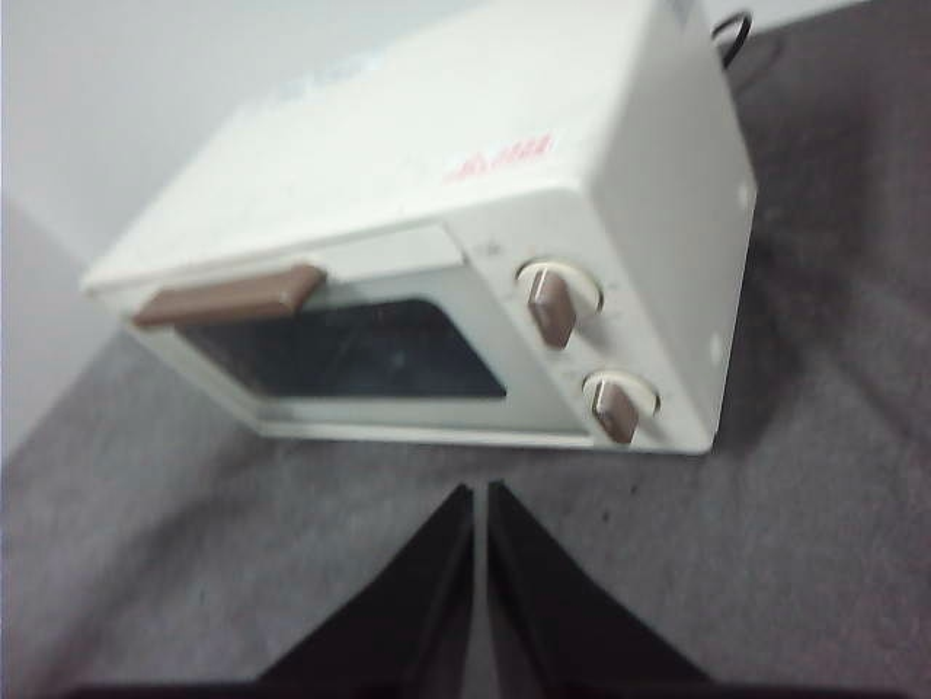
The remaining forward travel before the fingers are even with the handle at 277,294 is 0.190 m.
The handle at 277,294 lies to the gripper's left.
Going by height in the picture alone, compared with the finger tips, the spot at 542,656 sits lower.
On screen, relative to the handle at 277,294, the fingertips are lower.
